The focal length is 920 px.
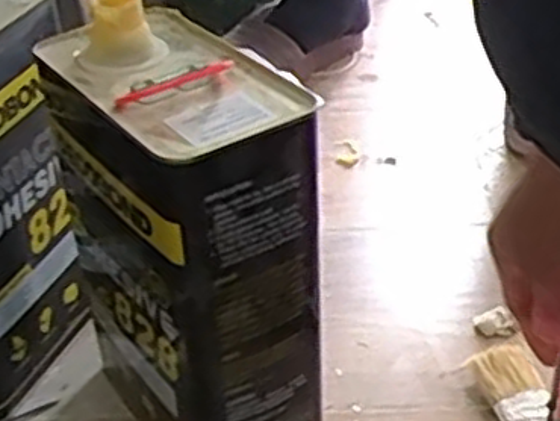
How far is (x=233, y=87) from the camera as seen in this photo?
0.462m

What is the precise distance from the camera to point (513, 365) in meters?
0.605

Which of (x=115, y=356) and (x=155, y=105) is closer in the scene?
(x=155, y=105)

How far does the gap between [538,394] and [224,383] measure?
0.216 m

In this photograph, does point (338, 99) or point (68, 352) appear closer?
point (68, 352)

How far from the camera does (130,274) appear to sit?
498mm

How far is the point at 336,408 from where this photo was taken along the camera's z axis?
23.70 inches

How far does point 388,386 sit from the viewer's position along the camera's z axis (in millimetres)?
619

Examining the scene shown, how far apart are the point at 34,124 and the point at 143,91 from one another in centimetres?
14.5

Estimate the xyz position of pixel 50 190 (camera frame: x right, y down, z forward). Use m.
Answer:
(-0.151, -0.014, 0.601)

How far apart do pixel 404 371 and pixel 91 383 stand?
0.706 ft

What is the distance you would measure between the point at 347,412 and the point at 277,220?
7.96 inches

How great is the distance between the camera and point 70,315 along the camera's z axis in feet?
2.126

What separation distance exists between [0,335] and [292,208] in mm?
242

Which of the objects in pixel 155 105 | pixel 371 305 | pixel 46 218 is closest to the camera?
pixel 155 105

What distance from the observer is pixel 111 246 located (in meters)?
0.608

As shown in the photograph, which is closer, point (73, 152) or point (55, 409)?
point (73, 152)

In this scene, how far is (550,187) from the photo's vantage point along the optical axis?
0.420 meters

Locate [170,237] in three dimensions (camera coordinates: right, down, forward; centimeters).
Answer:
(-5.1, 1.2, 42.7)

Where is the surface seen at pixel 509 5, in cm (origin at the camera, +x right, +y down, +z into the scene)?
(7.2, -6.5, 29.7)

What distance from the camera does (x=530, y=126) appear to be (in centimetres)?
30.3

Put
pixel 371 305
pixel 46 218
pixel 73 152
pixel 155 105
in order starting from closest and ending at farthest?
pixel 155 105 → pixel 73 152 → pixel 46 218 → pixel 371 305

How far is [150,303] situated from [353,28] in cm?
60.6
